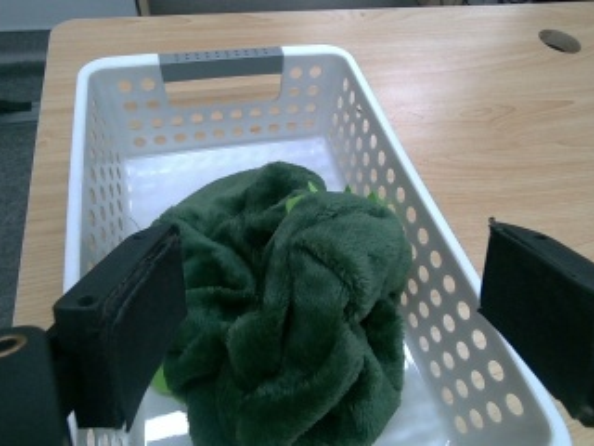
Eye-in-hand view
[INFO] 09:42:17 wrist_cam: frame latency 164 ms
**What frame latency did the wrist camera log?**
The log gives a frame latency of 164 ms.

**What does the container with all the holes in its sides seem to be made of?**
It seems to be made of plastic.

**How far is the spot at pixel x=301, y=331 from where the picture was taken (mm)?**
~152 millimeters

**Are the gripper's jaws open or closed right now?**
The gripper is open, with its two jaws spread wide apart.

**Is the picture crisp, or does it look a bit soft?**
The picture looks a bit soft and grainy, though the main objects are still easy to make out.

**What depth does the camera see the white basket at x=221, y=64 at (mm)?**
~258 millimeters

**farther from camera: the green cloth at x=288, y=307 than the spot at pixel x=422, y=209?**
No

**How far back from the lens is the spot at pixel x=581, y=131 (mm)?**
~374 millimeters

